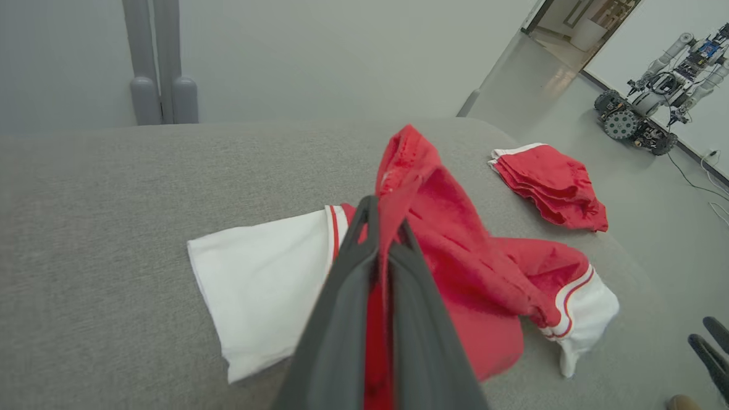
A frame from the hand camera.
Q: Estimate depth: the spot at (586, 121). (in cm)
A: ~227.3 cm.
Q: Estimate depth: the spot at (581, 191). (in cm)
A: ~38.5 cm.
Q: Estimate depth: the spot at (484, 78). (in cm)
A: ~104.9 cm.
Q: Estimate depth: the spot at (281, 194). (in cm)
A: ~29.0 cm.
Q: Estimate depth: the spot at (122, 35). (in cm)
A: ~45.4 cm.
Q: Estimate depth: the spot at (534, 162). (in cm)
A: ~46.6 cm.
